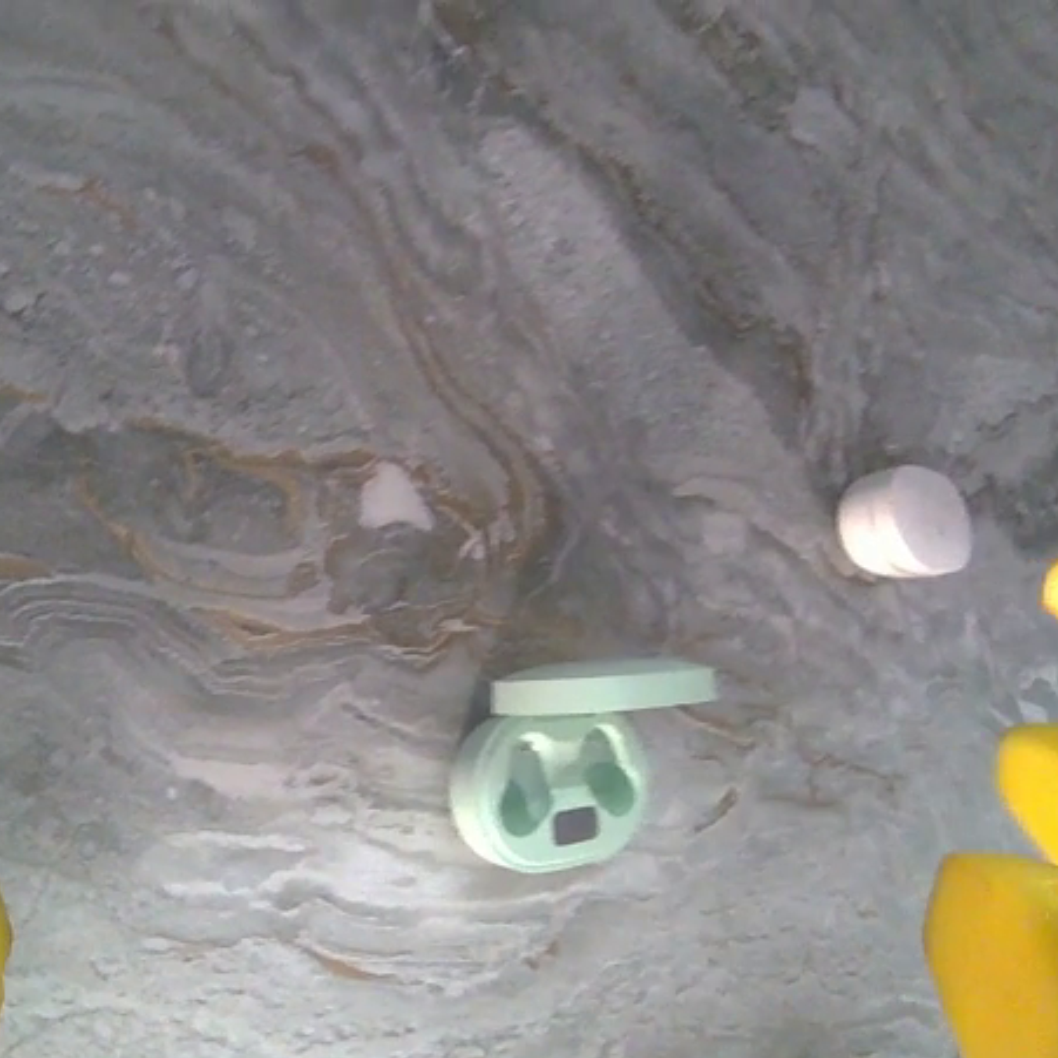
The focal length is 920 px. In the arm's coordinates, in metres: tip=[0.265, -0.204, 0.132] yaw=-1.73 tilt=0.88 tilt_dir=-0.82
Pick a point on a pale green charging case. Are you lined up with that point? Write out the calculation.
Pale green charging case: pixel (547, 775)
Going straight down, the gripper lands at: (114, 834)
Offset right in the picture ≈ 0.102 m
Offset up in the picture ≈ 0.011 m
Picture right, in the arm's axes = (cos(yaw), sin(yaw)) = (cos(-1.73), sin(-1.73)) = (-0.159, -0.987)
Picture up, in the arm's axes = (-sin(yaw), cos(yaw)) = (0.987, -0.159)
Move = offset right × picture right + offset up × picture up = 0.102 × (-0.159, -0.987) + 0.011 × (0.987, -0.159) = (-0.005, -0.102) m
Goal = tip + move = (0.265, -0.204) + (-0.005, -0.102) = (0.260, -0.306) m
Length of the move = √((-0.005)² + (-0.102)²) = 0.102 m
Lined up (within 0.02 m)? 0.102 ≥ 0.02, so no
